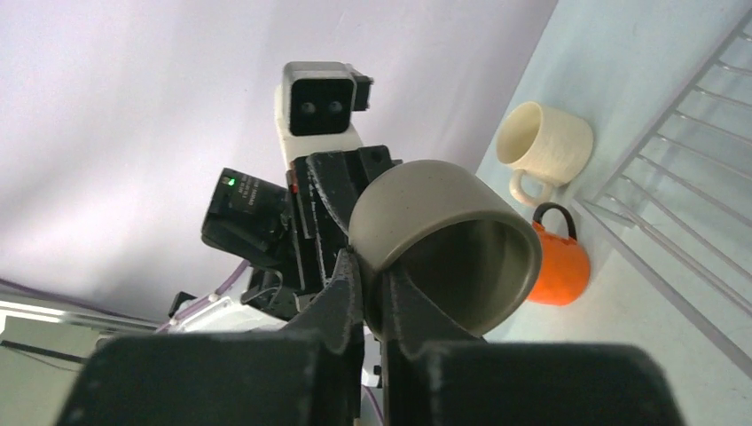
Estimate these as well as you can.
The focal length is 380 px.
Consider two claims. First: the cup is farther from the lens than the cream mug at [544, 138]. Second: the cream mug is farther from the lens than the cup. Which one is correct, the first claim or the second claim?
the second claim

Swinging the camera to the left, is the cream mug lost from view later or earlier than the middle of the current shot?
earlier

